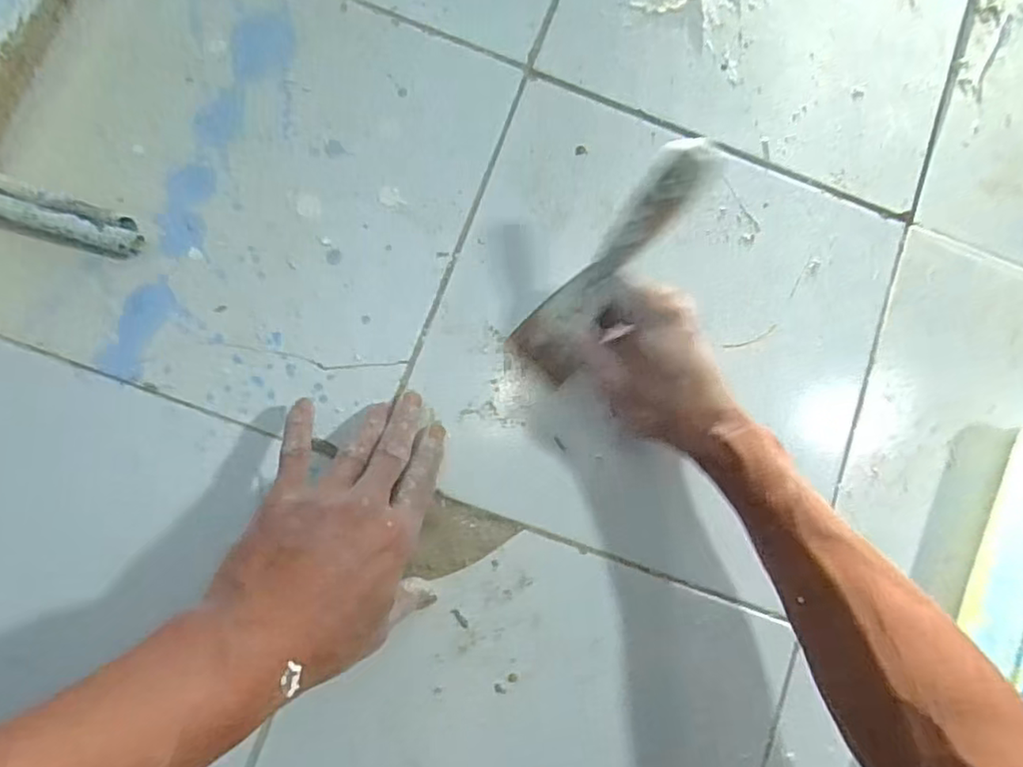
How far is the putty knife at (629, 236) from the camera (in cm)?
36.8
